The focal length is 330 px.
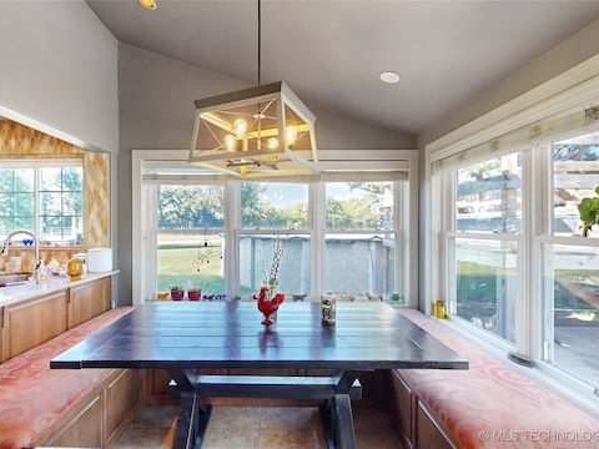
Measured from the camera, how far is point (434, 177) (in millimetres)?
3080

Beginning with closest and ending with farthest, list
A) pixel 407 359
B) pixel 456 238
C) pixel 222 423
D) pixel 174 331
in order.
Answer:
pixel 407 359 → pixel 174 331 → pixel 222 423 → pixel 456 238

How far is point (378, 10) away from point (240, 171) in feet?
3.95

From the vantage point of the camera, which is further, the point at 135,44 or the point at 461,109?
the point at 135,44

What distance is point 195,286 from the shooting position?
3405 millimetres

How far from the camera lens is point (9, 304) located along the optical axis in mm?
1988

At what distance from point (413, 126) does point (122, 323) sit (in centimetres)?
290

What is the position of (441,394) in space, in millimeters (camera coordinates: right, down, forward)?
(723, 882, 1792)

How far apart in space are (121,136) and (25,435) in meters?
2.68

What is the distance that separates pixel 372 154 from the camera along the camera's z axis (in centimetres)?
335

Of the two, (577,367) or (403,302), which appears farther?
(403,302)

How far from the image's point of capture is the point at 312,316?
7.69 ft

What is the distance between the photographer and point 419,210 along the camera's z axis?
3.33 m

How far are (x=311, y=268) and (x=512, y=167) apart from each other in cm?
190

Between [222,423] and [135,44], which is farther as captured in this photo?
[135,44]

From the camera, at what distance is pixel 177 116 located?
3235 mm

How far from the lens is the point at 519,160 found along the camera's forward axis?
2.17 m

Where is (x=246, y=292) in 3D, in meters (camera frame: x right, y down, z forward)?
(-0.56, 0.71, 3.42)

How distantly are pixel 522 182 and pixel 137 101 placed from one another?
10.8 feet

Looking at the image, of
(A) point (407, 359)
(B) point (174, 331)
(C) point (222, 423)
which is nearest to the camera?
(A) point (407, 359)

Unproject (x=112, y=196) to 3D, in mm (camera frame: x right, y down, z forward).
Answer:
(-1876, -281, 3176)

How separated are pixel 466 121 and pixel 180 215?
8.78 ft

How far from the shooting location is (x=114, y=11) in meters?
2.64
